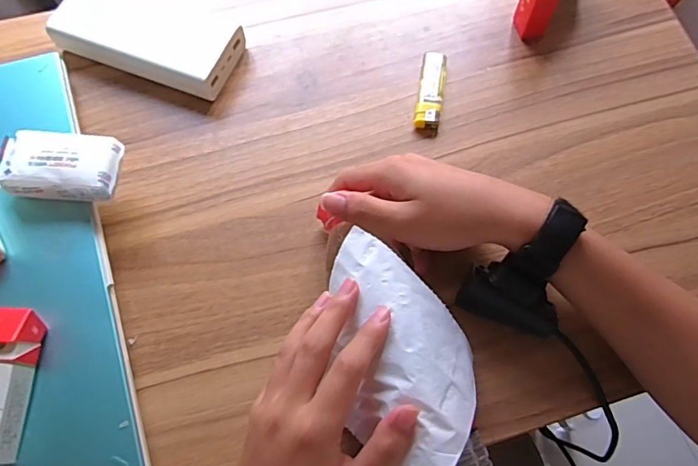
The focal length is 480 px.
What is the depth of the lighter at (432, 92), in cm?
43.3
